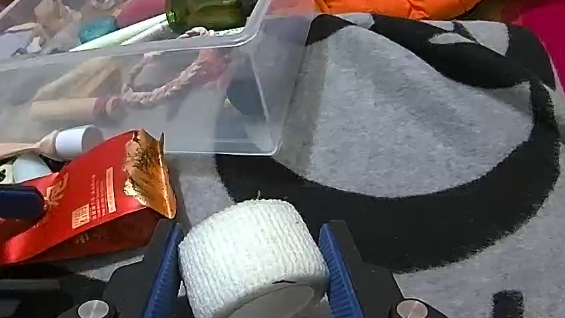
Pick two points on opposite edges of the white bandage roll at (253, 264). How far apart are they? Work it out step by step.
Real size ≈ 3.5 cm
Edge pixels: (187, 294), (312, 239)
Size in the image = √((312 - 187)² + (294 - 239)²) = 137 px
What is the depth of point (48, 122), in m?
0.240
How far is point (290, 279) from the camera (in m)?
0.093
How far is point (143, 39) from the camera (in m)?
0.317
